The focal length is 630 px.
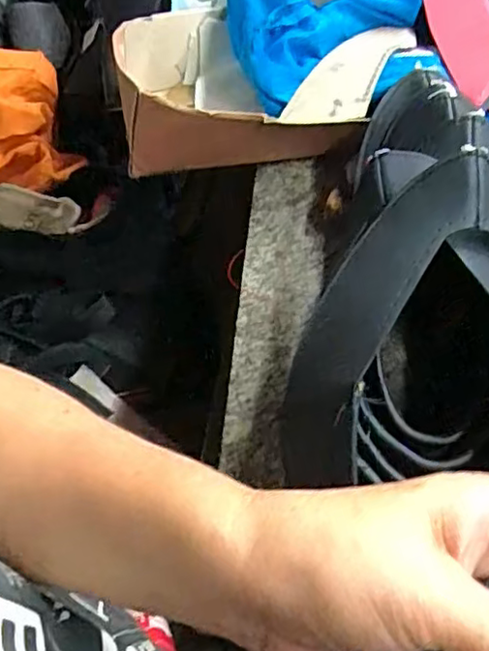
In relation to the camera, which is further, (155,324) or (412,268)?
(155,324)

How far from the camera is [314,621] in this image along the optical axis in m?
0.20

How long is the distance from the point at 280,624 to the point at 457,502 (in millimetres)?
68

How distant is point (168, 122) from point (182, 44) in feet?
0.63

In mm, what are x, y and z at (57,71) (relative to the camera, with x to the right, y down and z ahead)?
(-230, -315, 778)

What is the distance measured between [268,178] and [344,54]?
0.426ft

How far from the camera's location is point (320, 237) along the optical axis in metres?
0.53

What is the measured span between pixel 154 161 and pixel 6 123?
302 millimetres

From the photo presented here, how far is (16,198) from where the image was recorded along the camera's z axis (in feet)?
2.47

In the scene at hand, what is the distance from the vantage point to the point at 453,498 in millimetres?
212

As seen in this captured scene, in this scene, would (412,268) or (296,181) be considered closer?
(412,268)

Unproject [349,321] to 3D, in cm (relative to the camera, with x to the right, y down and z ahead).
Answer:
(6.2, -0.3, 37.1)

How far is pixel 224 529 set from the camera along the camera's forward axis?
0.22 m

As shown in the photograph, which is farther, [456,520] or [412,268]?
[412,268]

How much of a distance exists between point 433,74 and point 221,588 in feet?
1.36

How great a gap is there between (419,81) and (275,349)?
0.782ft

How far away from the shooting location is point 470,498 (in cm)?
21.3

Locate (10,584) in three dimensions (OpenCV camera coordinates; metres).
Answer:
(-0.091, 0.101, 0.273)

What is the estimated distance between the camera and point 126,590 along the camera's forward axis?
0.26 meters

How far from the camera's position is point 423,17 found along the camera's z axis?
55.0cm

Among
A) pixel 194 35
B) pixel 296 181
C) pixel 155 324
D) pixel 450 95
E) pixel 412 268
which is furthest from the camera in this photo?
pixel 155 324

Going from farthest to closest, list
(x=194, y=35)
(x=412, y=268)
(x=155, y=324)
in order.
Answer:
(x=155, y=324)
(x=194, y=35)
(x=412, y=268)

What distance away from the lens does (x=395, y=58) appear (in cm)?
51.7
